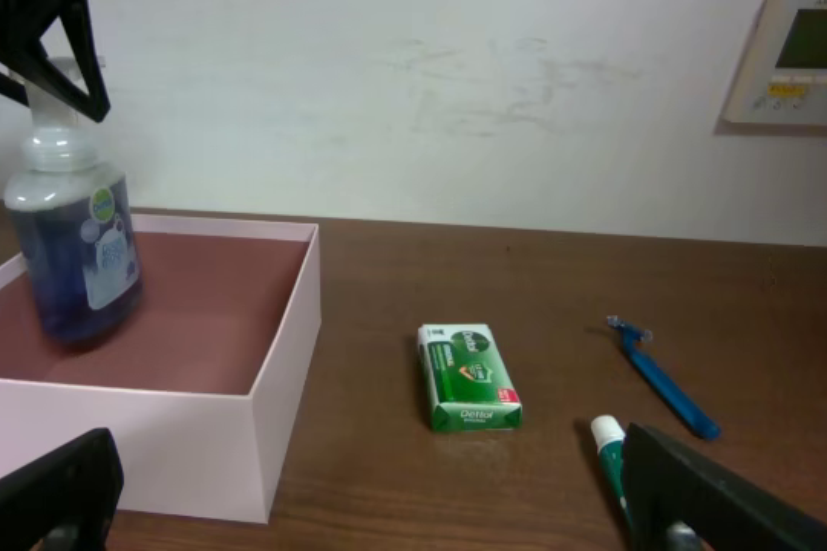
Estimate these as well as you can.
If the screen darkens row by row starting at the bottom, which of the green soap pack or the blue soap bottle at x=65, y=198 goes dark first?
the green soap pack

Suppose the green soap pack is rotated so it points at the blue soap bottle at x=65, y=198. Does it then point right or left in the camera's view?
left

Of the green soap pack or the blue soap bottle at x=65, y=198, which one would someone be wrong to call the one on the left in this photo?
the green soap pack

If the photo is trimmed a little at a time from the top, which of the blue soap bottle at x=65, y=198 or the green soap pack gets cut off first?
the blue soap bottle

